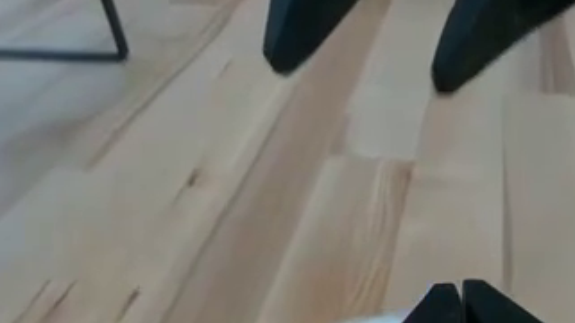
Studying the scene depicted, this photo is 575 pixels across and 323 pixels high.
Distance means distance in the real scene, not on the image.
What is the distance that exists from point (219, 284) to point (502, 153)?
5.95 inches

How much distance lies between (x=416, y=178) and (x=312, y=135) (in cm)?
6.6

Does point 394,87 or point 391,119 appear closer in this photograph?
point 391,119

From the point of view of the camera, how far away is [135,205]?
27.9 centimetres

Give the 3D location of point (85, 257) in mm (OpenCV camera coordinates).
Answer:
(-80, 40, 254)

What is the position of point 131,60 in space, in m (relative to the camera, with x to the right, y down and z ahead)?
(-0.097, -0.064, 0.408)

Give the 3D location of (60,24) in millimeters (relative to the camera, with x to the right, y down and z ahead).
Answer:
(-161, -98, 471)

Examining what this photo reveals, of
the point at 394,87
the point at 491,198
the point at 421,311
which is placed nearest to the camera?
the point at 421,311

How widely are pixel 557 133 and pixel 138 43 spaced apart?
28.5 centimetres

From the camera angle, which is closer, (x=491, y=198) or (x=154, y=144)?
(x=491, y=198)

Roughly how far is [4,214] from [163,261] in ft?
0.28

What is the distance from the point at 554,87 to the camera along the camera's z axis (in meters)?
0.33

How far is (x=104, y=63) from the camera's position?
406mm

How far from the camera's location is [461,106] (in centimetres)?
31.9

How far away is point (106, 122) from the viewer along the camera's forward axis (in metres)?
0.34

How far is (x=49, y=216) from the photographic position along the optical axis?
11.01 inches

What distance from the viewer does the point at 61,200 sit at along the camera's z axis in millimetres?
289

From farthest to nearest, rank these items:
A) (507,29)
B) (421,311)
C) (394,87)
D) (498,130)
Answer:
(394,87) > (498,130) > (507,29) > (421,311)

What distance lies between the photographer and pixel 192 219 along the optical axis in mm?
265

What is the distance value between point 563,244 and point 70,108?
0.913 ft

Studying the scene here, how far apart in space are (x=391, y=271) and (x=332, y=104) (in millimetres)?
135

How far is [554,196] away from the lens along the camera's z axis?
0.25 m

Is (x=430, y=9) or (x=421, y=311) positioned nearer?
(x=421, y=311)
